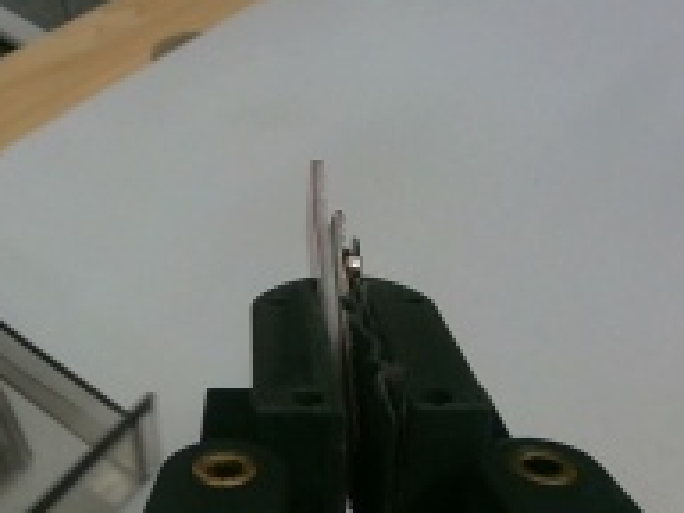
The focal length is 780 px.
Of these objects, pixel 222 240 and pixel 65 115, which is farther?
pixel 65 115

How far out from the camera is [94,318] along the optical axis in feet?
0.963

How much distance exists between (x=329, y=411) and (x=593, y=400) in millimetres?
234

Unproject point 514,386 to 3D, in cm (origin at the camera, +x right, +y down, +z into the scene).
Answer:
(6.3, 4.8, 28.9)

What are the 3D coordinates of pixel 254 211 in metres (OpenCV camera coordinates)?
(-0.040, -0.020, 0.346)

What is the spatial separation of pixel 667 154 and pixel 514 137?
0.240ft

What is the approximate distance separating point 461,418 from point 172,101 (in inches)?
13.88

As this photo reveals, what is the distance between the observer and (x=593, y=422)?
0.281 m

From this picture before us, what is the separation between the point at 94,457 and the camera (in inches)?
5.62

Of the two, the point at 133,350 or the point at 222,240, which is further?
the point at 222,240

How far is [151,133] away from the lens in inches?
14.96

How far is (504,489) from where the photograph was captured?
0.228 ft

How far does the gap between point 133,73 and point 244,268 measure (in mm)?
157

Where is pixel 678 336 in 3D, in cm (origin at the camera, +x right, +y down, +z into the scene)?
(13.0, 3.2, 31.4)

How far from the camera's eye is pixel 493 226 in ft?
1.154

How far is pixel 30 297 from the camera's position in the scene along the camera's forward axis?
29.9cm

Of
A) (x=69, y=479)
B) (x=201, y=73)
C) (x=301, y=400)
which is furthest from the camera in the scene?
(x=201, y=73)

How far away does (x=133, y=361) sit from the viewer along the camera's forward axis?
28.1 cm

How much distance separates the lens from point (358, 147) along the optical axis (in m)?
0.385

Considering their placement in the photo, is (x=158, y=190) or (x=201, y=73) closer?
(x=158, y=190)

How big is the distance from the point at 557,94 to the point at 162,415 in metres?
0.279

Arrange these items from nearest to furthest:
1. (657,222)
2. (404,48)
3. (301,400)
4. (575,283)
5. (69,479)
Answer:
(301,400) < (69,479) < (575,283) < (657,222) < (404,48)

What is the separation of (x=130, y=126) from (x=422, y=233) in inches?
6.08
